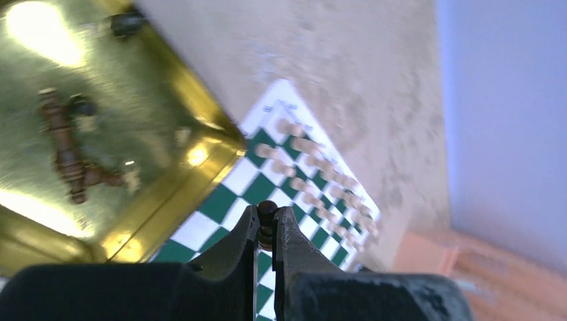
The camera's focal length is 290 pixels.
The spot at [509, 116] sits deeper in the scene than the spot at [150, 100], by 10.9 inches.
Of the spot at [526, 243] and the spot at [465, 112], the one nearer the lens is the spot at [465, 112].
Going straight from the spot at [447, 250] to the spot at [526, 243] covers 11.1 inches.
In this image, the depth of the spot at [447, 250] is roughly 21.6 inches.
Measured from the camera, the spot at [327, 64] is 13.9 inches away.
